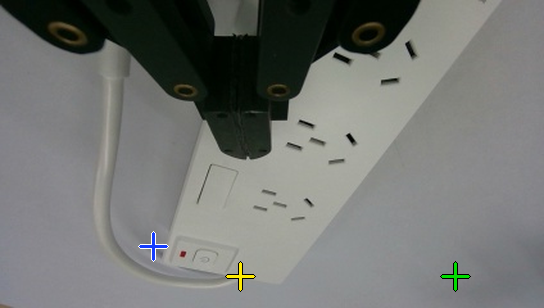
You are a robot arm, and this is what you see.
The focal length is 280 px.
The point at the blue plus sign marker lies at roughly 207 millimeters from the camera.
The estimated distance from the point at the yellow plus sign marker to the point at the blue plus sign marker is 71 millimeters.
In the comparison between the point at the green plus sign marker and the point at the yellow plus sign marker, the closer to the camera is the point at the yellow plus sign marker.
